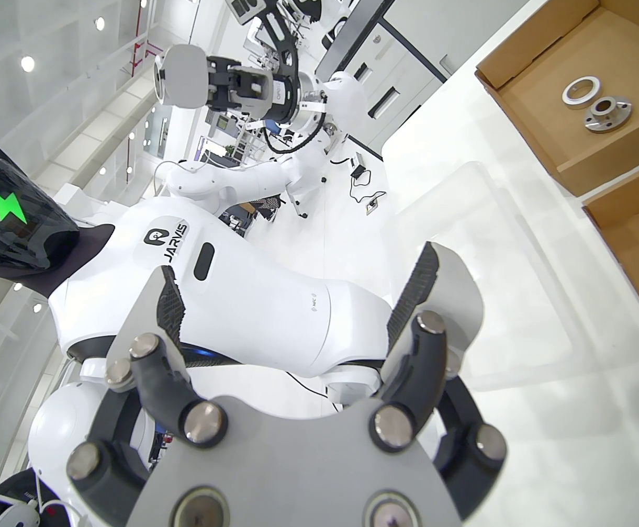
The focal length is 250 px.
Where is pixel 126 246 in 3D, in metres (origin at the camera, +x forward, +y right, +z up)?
(0.345, -0.287, 0.025)

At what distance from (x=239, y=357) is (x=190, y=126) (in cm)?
583.3

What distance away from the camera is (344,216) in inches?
91.86

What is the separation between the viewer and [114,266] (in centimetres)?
33.8

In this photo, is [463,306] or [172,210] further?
[172,210]

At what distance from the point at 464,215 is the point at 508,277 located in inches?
5.69

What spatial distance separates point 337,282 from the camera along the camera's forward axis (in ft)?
1.89

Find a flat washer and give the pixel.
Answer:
(581, 89)

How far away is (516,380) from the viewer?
0.33 m

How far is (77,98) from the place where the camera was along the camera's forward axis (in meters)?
3.70

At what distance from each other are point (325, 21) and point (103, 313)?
223.5 centimetres

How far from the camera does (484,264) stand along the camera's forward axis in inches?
16.26

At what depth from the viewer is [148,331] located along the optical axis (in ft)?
0.26

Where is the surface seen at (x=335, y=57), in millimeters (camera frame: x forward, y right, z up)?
(854, 54, 737)

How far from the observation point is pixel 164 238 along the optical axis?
353mm

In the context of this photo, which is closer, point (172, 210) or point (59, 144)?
point (172, 210)

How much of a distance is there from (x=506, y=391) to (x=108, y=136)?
6.13 meters

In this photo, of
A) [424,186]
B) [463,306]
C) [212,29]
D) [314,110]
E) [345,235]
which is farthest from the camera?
[212,29]

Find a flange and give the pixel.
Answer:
(606,114)
